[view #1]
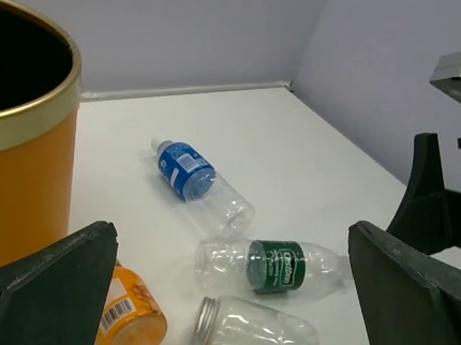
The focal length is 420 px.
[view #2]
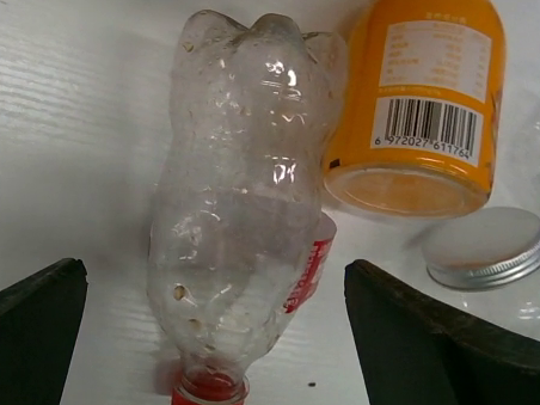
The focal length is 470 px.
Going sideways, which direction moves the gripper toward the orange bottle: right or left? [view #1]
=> left
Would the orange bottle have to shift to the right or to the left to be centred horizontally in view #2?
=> left
